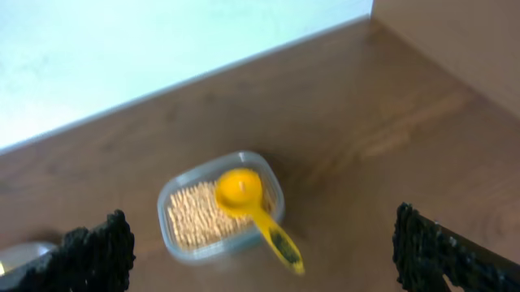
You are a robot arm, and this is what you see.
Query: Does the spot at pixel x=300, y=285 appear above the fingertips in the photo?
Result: no
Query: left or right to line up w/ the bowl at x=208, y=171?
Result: left
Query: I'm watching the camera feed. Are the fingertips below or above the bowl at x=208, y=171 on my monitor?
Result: below
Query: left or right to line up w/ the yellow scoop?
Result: left
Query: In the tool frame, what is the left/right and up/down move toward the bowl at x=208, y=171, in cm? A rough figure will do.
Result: left 7 and down 12
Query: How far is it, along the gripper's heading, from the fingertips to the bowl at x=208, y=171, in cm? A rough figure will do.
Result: 25
